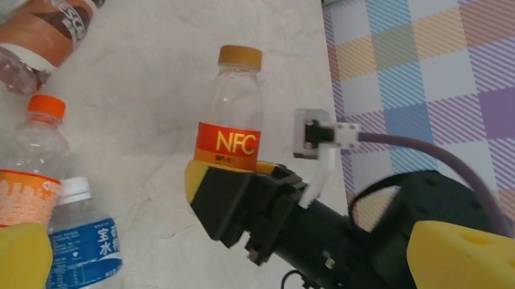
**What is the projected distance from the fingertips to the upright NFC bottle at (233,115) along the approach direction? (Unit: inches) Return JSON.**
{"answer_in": 7.8}

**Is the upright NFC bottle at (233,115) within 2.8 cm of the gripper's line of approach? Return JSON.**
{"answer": false}

